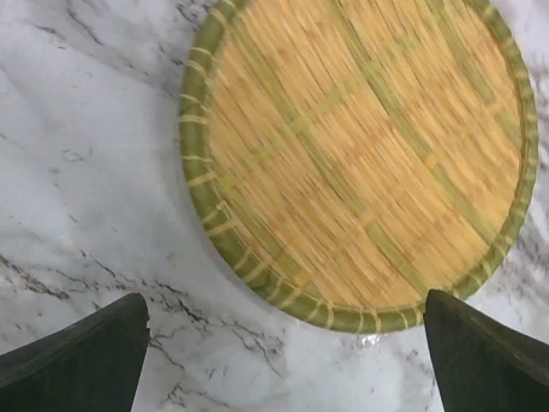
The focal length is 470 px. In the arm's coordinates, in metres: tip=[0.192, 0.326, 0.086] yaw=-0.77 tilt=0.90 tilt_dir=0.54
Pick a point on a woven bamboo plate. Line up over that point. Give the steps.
Woven bamboo plate: at (357, 118)
Going straight down, the gripper lands at: (252, 287)
Error right in the picture ≈ 0.054 m
Error up in the picture ≈ 0.076 m
Picture right, in the arm's axes = (cos(yaw), sin(yaw)) = (cos(-0.77), sin(-0.77)) = (0.718, -0.696)
Picture up, in the arm's axes = (-sin(yaw), cos(yaw)) = (0.696, 0.718)
Move = error right · picture right + error up · picture up = 0.054 · (0.718, -0.696) + 0.076 · (0.696, 0.718) = (0.092, 0.017) m
Goal = tip + move = (0.192, 0.326) + (0.092, 0.017) = (0.284, 0.343) m
Distance to move = √(0.092² + 0.017²) = 0.094 m
Lined up before the move (within 0.02 m)? 0.094 ≥ 0.02, so no
